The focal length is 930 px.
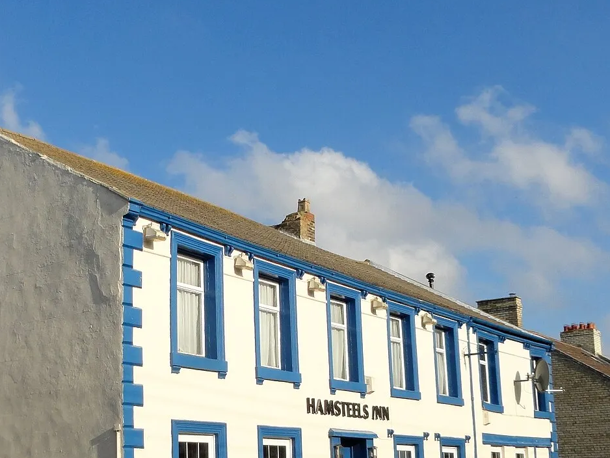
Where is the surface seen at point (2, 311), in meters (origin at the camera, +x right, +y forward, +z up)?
(-5.39, 16.05, -1.46)

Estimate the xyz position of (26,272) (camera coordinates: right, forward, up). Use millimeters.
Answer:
(-4894, 15946, -756)

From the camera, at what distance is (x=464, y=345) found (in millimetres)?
25595

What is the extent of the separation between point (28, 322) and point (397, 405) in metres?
9.69

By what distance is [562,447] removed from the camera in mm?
37907

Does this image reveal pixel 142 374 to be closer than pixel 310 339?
Yes

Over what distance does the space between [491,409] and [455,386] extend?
2198 millimetres

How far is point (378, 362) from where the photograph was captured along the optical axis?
21.6 m

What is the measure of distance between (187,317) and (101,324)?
2.08m

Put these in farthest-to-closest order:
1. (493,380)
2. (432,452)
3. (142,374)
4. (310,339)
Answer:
1. (493,380)
2. (432,452)
3. (310,339)
4. (142,374)

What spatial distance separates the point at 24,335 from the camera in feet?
51.3

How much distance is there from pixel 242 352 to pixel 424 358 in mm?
7565

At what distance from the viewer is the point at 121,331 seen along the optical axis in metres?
14.6

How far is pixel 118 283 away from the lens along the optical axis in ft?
48.8

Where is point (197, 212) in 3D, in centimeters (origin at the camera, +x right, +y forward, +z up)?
(-240, 2067, 36)

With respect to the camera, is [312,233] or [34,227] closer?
[34,227]

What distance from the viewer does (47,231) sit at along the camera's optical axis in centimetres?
1594

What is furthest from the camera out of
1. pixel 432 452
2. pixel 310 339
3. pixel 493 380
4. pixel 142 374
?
pixel 493 380

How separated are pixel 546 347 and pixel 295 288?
14.9 meters

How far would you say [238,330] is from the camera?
17324mm

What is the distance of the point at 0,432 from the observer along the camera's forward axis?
15.4 m

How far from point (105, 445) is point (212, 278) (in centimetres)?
412

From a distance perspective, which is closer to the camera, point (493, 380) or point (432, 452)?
point (432, 452)
